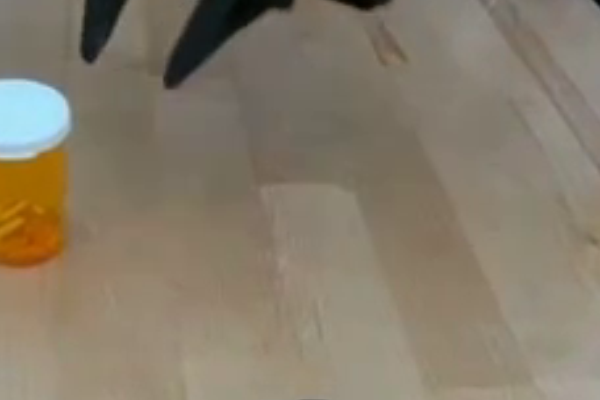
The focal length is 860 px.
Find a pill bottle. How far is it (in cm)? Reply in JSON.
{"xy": [9, 117], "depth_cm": 32.5}
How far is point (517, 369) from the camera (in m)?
0.346
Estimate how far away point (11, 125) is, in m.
0.321
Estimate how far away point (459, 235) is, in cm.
40.5
